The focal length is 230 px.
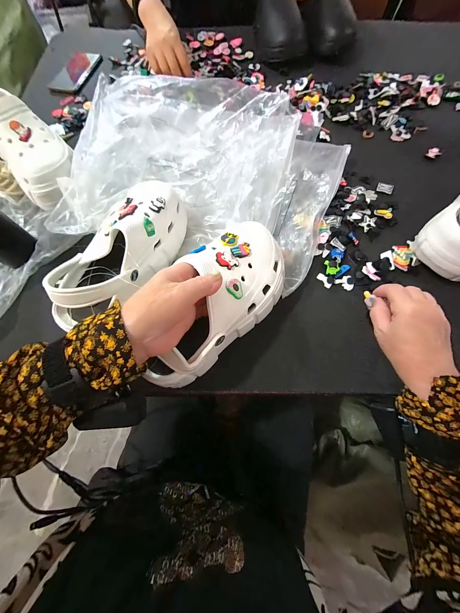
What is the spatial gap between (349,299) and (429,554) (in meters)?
0.298

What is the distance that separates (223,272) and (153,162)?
269 millimetres

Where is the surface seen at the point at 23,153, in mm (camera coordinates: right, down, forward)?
(-329, -244, 371)

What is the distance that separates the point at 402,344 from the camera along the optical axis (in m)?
0.269

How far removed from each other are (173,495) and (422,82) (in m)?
0.963

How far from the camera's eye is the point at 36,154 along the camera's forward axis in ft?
1.237

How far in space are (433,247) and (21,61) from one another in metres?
1.368

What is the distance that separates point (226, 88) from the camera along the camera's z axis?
541 millimetres

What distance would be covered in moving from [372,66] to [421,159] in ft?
2.068

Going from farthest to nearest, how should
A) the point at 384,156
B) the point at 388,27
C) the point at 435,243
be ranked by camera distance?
the point at 388,27, the point at 384,156, the point at 435,243

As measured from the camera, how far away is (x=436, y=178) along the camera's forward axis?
45.3cm

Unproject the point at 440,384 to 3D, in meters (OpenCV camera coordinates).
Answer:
(0.217, 0.080, 0.240)

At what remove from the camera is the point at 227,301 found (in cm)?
26.8

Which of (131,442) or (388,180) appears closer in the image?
(388,180)

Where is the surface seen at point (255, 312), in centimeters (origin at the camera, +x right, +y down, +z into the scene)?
(3.3, 0.7, 29.8)

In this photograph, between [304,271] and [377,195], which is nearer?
[304,271]

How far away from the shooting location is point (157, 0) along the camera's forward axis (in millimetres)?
493

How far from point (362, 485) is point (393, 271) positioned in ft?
1.857

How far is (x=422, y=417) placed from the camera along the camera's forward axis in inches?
9.67

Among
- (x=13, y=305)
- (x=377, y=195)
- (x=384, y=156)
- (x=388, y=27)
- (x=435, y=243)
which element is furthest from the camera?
(x=388, y=27)

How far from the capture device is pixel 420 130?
0.492 metres

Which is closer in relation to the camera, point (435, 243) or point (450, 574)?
point (450, 574)

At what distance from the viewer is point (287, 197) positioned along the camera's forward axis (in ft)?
1.388
